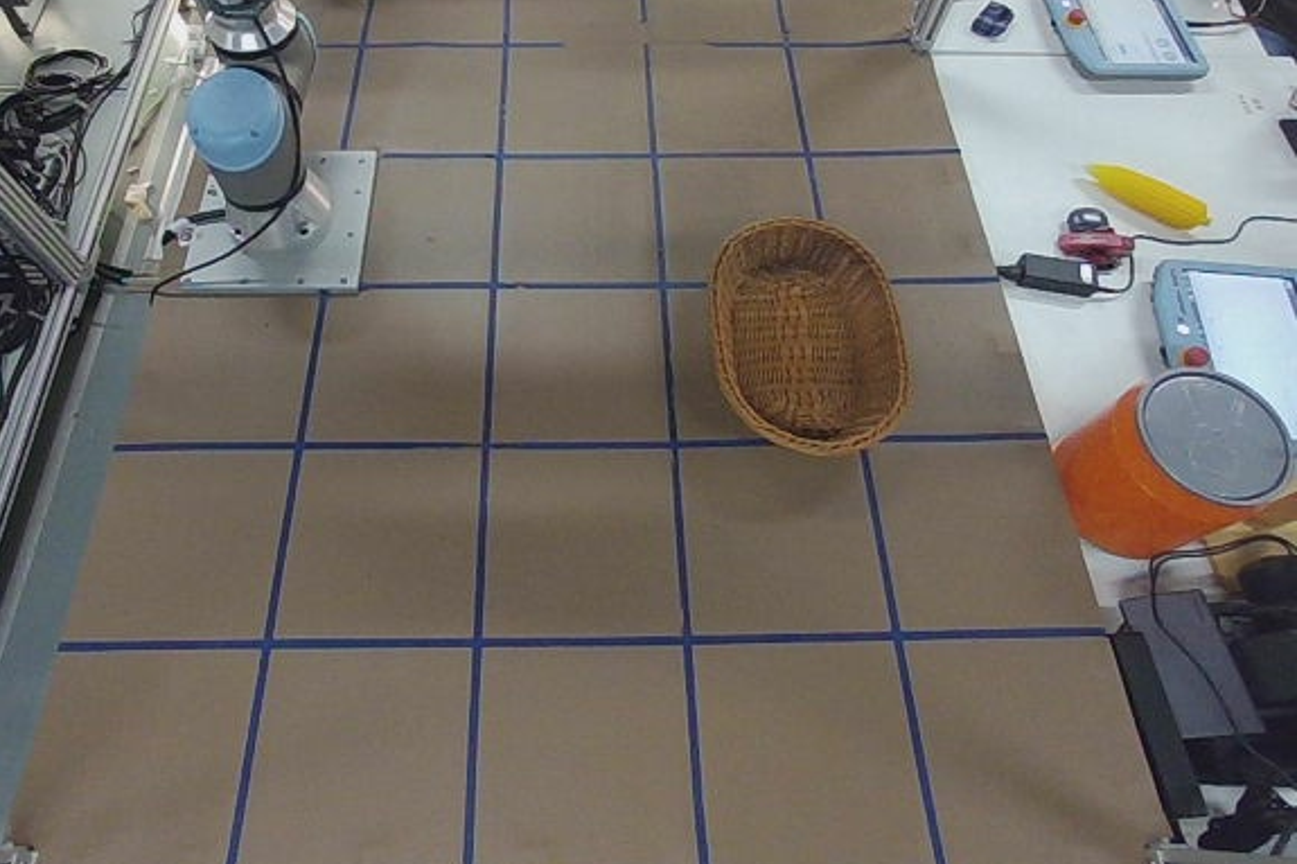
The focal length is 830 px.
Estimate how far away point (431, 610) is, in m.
0.964
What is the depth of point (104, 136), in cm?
218.9
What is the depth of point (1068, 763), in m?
0.881
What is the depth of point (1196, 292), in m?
1.224
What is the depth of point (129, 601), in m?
0.973
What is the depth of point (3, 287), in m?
1.937
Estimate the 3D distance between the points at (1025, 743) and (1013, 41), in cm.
121.0
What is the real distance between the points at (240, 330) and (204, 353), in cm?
5.5
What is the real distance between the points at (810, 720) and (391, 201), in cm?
89.5
